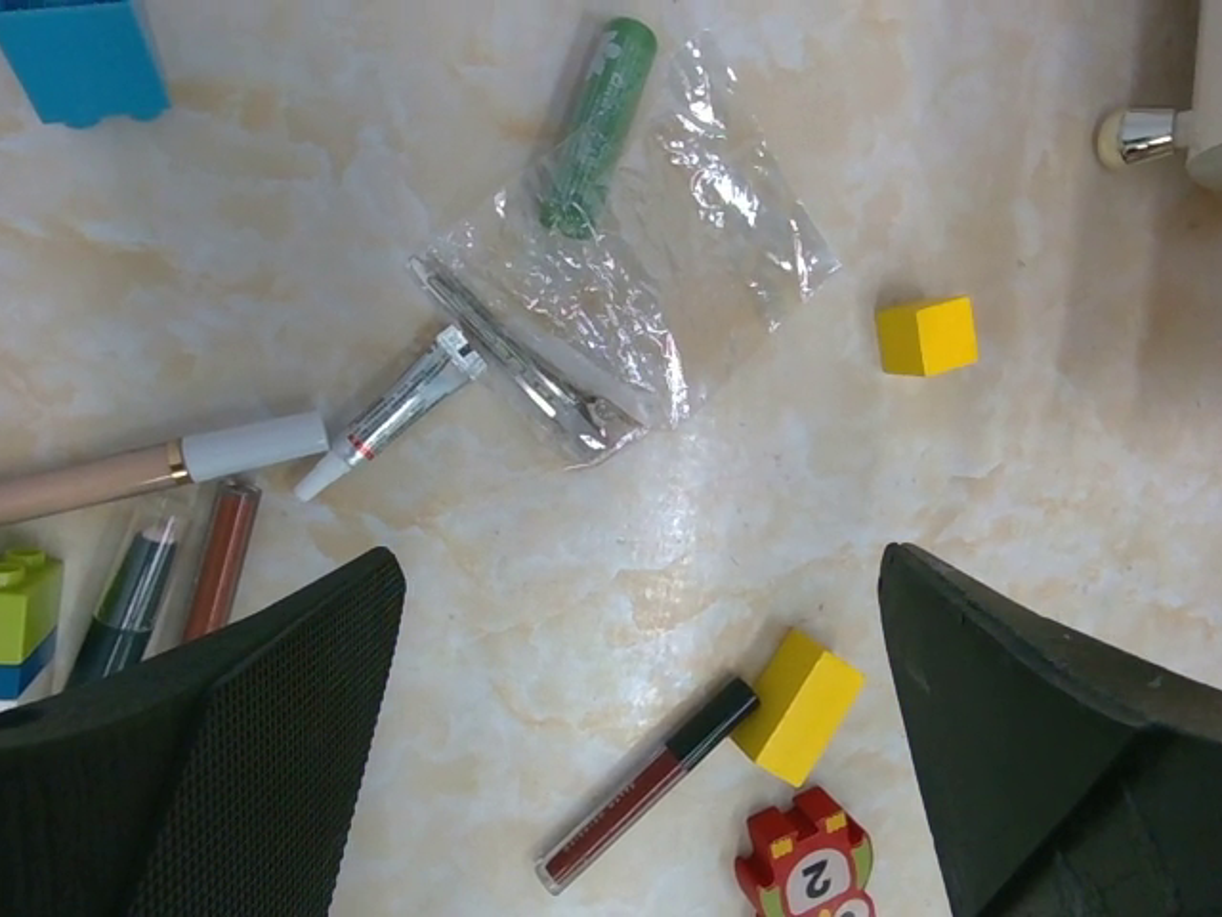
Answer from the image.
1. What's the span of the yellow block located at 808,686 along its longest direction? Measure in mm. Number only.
49
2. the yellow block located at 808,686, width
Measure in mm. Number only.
35
